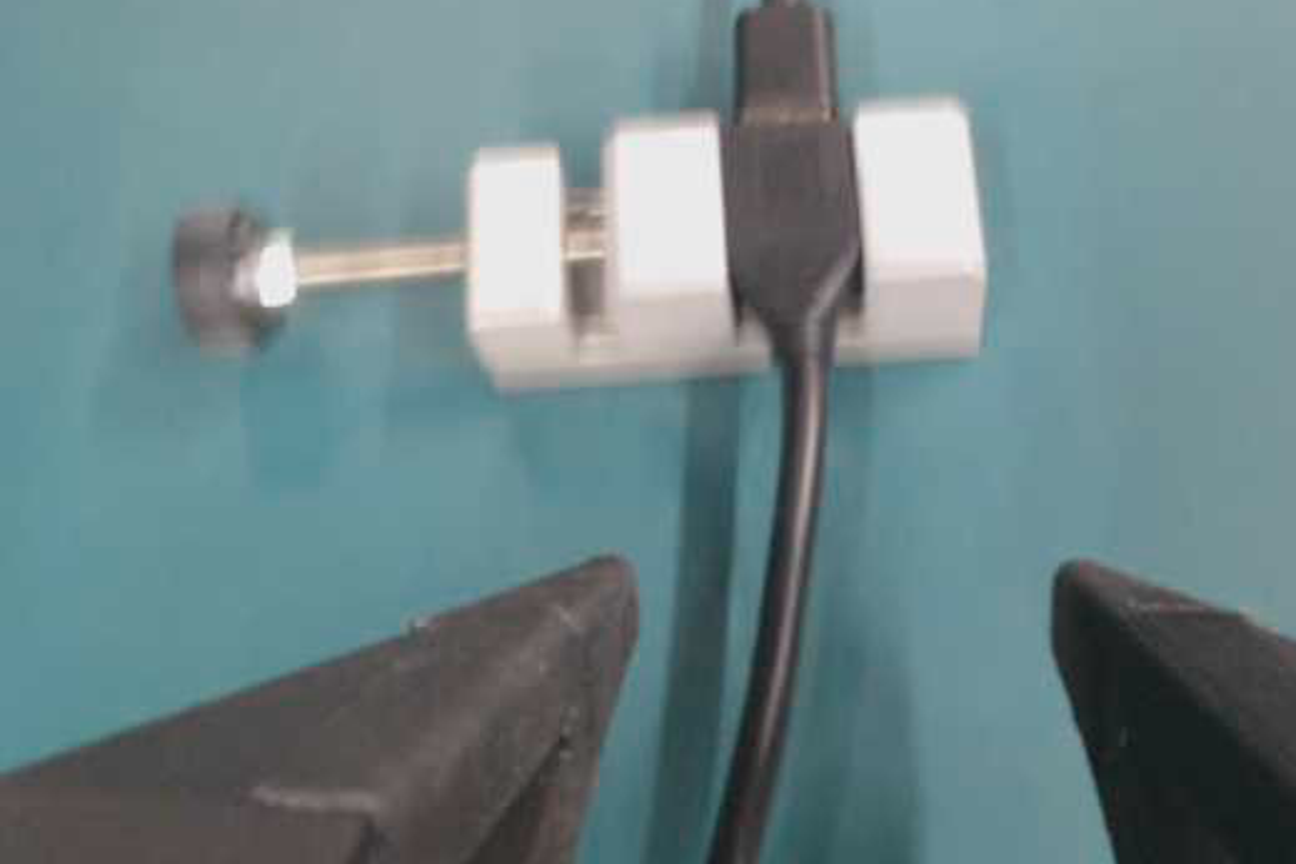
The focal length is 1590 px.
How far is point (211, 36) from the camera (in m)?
0.260
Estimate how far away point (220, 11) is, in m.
0.262
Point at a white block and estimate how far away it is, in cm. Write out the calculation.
Position in the image: (912, 143)
Edges: (862, 229), (982, 229)
Size in the image = 982 - 862 = 120 px
Physical size ≈ 1.6 cm
Distance from the camera = focal length × physical size / size in the image = 1590 × 1.6 / 120 = 21.2 cm
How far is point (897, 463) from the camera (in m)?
0.226
